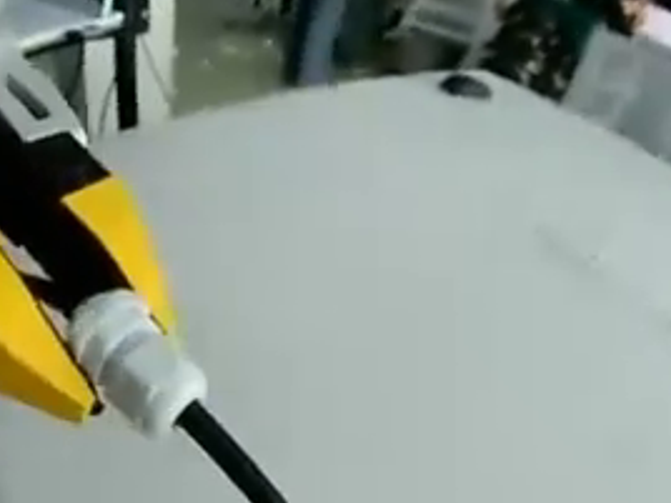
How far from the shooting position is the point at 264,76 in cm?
320.4

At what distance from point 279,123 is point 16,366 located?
2.061ft

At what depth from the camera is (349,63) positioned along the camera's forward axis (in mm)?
3423

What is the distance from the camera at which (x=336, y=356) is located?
0.361 metres

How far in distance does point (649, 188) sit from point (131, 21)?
0.841 meters

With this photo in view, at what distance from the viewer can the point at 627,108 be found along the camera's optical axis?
0.980 metres

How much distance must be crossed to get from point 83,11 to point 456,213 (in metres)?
0.499

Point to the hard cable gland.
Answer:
(143, 376)

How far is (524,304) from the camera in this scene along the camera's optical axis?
44.5 centimetres

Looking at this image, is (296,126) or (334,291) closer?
(334,291)

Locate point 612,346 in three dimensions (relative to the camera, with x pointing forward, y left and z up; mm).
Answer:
(416, -245, -76)

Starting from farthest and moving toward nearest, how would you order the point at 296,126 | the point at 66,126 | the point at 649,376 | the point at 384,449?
the point at 296,126
the point at 649,376
the point at 384,449
the point at 66,126

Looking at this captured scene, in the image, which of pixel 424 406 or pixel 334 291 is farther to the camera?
pixel 334 291

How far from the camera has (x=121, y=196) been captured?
13.0 cm

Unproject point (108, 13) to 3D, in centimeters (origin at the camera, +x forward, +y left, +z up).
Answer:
(54.1, 25.9, 29.0)

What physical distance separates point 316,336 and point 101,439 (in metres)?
0.166

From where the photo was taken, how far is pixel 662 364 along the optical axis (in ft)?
1.344

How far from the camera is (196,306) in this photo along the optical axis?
1.255ft
